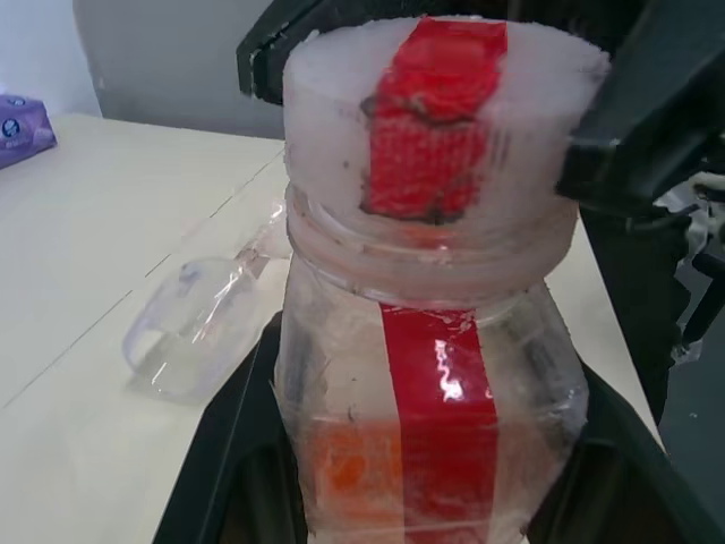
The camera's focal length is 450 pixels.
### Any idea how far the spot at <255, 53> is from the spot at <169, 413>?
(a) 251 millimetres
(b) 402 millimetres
a

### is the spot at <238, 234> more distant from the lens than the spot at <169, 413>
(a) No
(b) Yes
b

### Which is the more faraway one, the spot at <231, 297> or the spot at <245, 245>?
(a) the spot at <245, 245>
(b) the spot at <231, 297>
a

